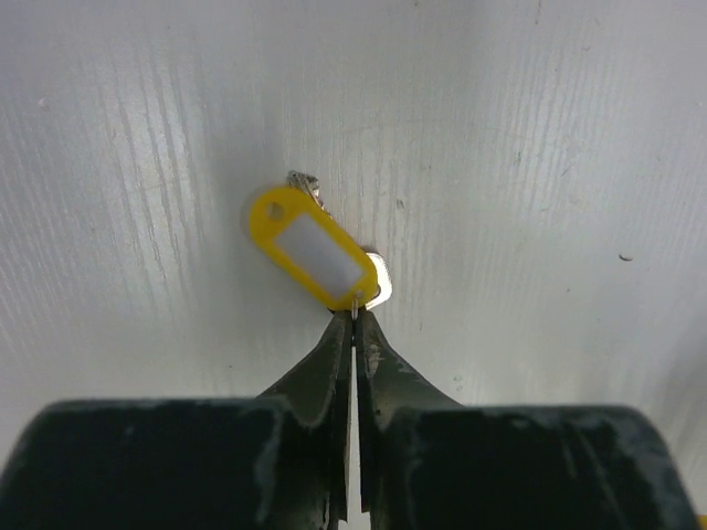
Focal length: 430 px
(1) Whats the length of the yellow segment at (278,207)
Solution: approx. 51 mm
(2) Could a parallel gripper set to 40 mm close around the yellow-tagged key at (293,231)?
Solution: yes
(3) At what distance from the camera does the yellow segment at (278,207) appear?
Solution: approx. 133 mm
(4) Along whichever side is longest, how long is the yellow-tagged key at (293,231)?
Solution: approx. 51 mm
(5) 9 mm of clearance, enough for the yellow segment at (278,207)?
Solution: no
